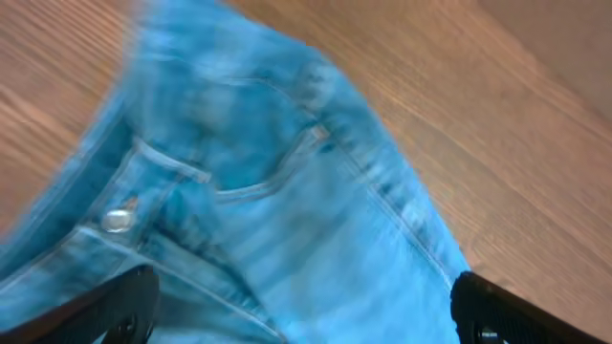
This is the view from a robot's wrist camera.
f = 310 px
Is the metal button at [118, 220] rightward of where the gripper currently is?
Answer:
Nope.
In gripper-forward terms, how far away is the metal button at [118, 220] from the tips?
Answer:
The metal button at [118, 220] is 12.2 centimeters ahead.
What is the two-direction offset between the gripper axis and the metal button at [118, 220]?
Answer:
You'd move 14.2 centimeters to the left and 6.3 centimeters down.
